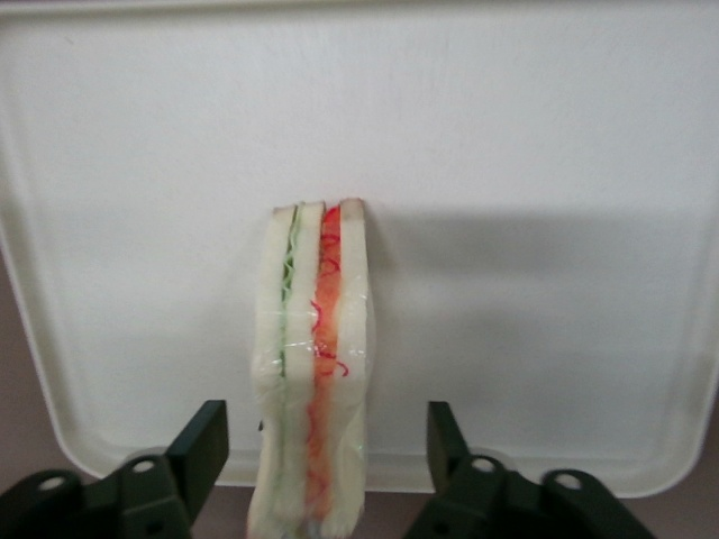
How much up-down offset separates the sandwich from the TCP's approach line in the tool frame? Approximately 1.6 cm up.
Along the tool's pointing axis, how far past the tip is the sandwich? The sandwich: 1.5 cm.
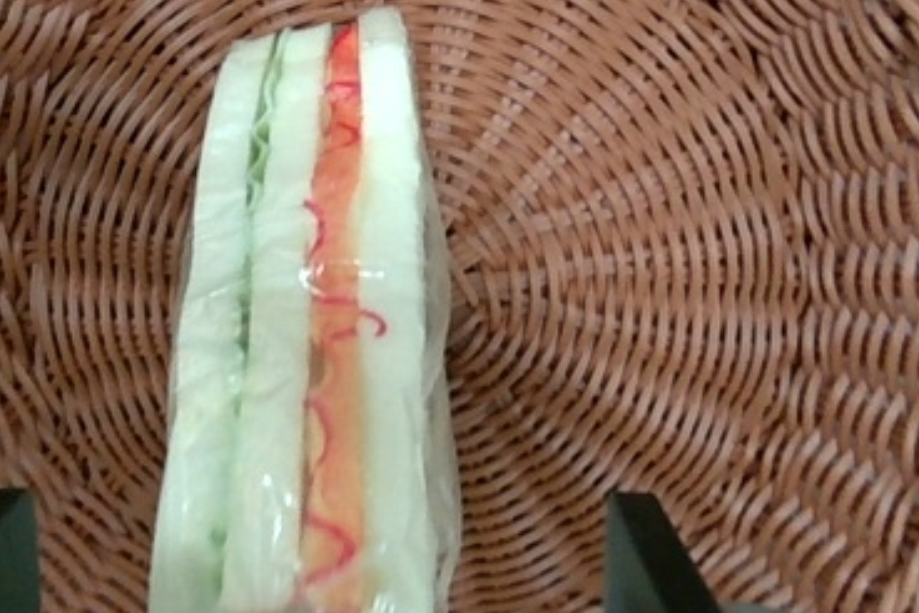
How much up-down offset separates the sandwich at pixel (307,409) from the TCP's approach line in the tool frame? Approximately 1.2 cm up.
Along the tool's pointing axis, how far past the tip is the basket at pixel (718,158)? The basket at pixel (718,158): 10.0 cm.
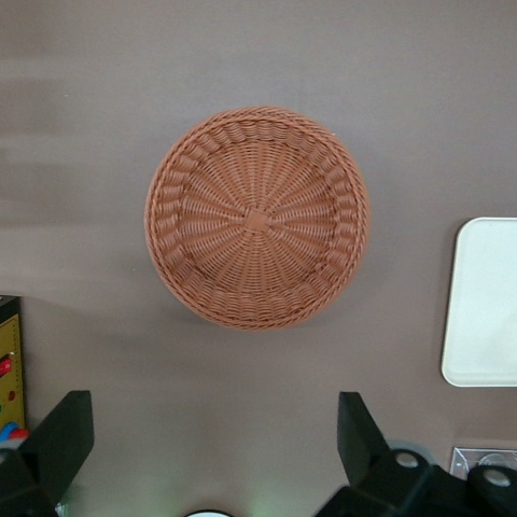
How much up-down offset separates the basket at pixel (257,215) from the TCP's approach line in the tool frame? Approximately 4.9 cm up.
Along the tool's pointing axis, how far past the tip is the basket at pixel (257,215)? The basket at pixel (257,215): 43.1 cm.
